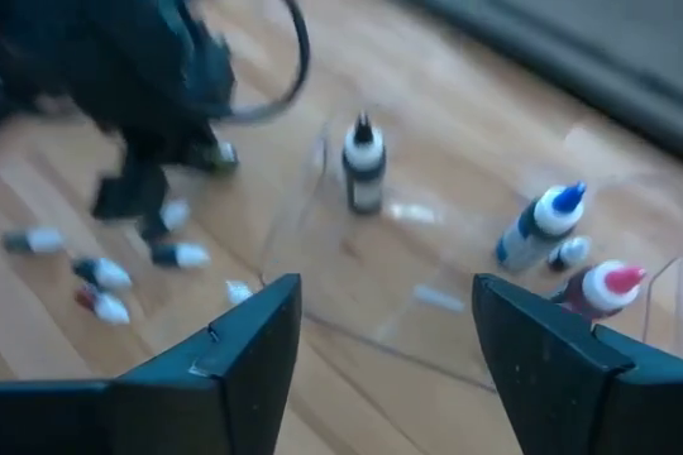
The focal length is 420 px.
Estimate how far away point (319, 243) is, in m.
0.374
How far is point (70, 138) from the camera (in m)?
0.426
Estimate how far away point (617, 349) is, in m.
0.065
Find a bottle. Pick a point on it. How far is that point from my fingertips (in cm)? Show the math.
Where the fingertips would meet: at (396, 296), depth ~ 10.9 cm
Bottle: at (543, 226), depth ~ 28.3 cm
Forward = object depth - fingertip depth = 28.3 - 10.9 = 17.4 cm
Right of the fingertips ~ 11.8 cm
Down from the fingertips ~ -1.8 cm
Total distance = sqrt(forward**2 + right**2 + down**2) = sqrt(17.4**2 + 11.8**2 + (-1.8)**2) = 21.1 cm
